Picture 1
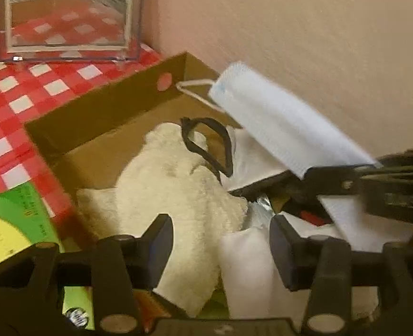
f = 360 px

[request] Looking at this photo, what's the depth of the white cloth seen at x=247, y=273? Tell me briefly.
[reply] Close to 242 mm.
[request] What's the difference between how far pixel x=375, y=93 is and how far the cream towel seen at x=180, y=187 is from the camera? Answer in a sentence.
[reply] It's 50 mm deeper.
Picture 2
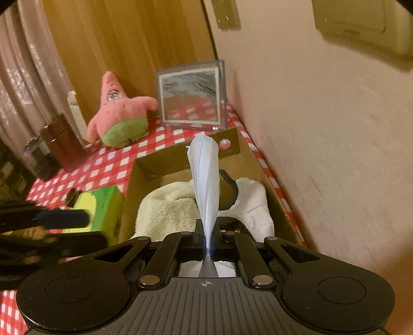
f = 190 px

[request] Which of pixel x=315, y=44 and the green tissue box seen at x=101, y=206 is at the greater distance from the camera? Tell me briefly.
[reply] Looks like the green tissue box seen at x=101, y=206.
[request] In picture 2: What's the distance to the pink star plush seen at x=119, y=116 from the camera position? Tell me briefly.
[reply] About 498 mm from the camera.
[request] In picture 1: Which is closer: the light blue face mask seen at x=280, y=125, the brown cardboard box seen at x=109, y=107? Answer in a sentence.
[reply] That's the light blue face mask.
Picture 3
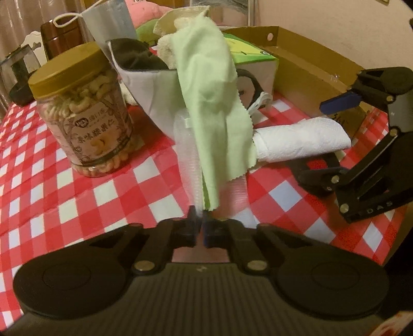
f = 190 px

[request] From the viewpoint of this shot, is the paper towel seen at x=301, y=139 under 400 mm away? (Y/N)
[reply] Y.
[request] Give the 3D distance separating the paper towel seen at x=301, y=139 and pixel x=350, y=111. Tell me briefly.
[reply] ~97 mm
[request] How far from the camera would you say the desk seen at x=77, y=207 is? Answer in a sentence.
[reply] The camera is 188 mm from the desk seen at x=77, y=207.
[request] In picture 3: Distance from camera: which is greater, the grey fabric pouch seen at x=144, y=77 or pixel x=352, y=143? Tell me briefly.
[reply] Farther: pixel x=352, y=143
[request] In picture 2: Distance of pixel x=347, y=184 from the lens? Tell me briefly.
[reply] 139 mm, roughly.
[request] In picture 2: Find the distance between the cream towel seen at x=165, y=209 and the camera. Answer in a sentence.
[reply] The camera is 246 mm from the cream towel seen at x=165, y=209.
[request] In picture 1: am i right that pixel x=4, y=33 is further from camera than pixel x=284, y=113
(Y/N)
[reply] Y.
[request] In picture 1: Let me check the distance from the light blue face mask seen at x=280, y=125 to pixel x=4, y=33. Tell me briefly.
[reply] Around 430 mm.
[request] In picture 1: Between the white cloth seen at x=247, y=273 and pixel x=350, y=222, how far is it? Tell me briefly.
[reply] approx 79 mm
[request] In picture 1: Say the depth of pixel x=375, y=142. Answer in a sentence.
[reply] It's roughly 334 mm from the lens.
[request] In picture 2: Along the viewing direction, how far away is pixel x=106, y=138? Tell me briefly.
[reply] Somewhere near 531 mm.
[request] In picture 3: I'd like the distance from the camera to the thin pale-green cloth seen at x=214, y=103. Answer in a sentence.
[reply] The camera is 156 mm from the thin pale-green cloth seen at x=214, y=103.
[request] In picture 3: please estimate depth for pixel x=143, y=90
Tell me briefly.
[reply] Looks like 152 mm.
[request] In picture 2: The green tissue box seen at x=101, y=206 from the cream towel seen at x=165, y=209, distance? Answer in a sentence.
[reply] The distance is about 123 mm.
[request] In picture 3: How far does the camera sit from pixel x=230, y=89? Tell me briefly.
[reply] Depth: 164 mm.
